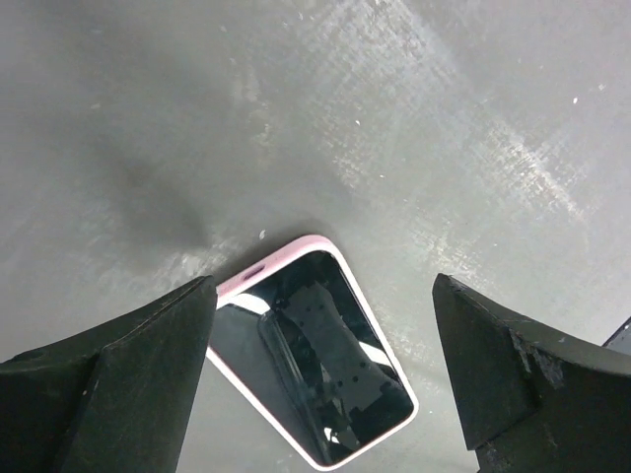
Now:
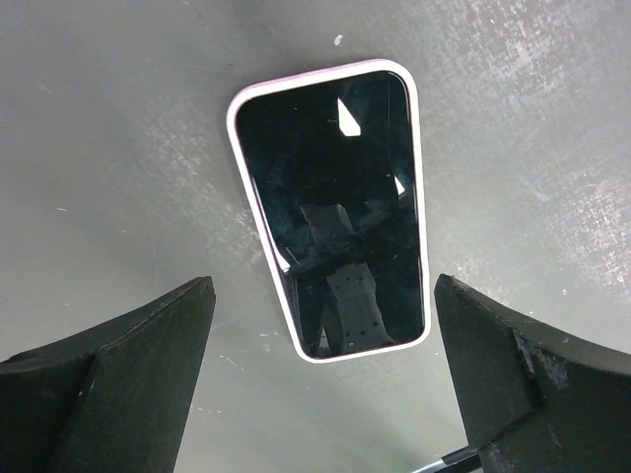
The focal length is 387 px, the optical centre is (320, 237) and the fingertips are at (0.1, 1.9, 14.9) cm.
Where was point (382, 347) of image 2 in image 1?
[384, 433]
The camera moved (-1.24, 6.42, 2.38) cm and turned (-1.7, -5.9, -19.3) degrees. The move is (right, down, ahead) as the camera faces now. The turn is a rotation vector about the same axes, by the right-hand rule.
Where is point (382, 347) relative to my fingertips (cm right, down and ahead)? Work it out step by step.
Same point in image 1: (384, 433)
Lens distortion: small
With the camera's turn undone = (384, 433) rotated by (1.7, 5.9, 19.3) degrees = (357, 438)
Disparity in y = 438 − 347 = 91 px
Pixels from centre = 438 − 237 = 201 px
Depth = (focal length × move down − pixels from centre × move ahead) ÷ disparity = (387 × 6.42 − 201 × 2.38) ÷ 91 = (2484.54 − 478.38) ÷ 91 = 2006.16 ÷ 91 = 22.0 cm
Right of the camera = (x − centre x) × depth ÷ focal length = (382 − 320) × 22.0 ÷ 387 = 3.5 cm
Down from the camera = (y − centre y) × depth ÷ focal length = (347 − 237) × 22.0 ÷ 387 = 6.3 cm
Offset = (right, down, depth) − fingertips = (3.5, 6.3, 22.0) − (0.1, 1.9, 14.9) = (3.4, 4.4, 7.1) cm
Between the fingers? no
